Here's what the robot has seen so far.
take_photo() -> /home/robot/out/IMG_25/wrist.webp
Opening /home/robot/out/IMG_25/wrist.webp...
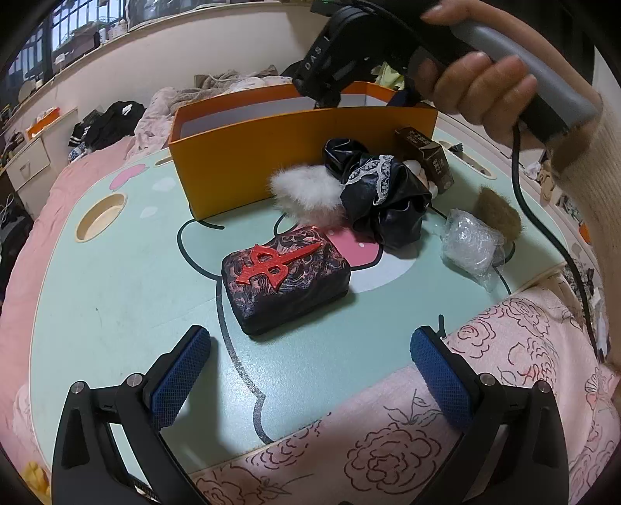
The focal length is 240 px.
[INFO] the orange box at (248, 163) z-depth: 0.16 meters.
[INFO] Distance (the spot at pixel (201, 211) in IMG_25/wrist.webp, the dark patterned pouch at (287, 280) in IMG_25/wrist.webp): 0.10 meters.
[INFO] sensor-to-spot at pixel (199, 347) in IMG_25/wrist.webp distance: 0.10 meters.
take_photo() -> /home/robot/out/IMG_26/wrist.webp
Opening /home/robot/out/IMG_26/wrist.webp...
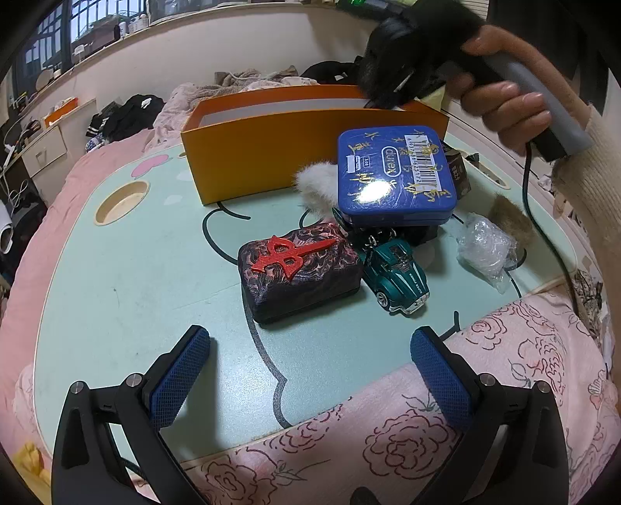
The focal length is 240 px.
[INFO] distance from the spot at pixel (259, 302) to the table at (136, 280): 0.09 meters.
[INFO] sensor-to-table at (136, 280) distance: 0.13 meters.
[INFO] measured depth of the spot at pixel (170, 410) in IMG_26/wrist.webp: 0.06 meters.
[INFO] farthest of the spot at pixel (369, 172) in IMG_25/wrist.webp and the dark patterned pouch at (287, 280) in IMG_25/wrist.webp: The spot at pixel (369, 172) in IMG_25/wrist.webp.
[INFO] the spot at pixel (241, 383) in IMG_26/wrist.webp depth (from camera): 0.11 meters.
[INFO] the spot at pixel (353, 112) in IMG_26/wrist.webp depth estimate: 0.16 meters.
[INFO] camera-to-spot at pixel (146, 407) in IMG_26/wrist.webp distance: 0.05 meters.
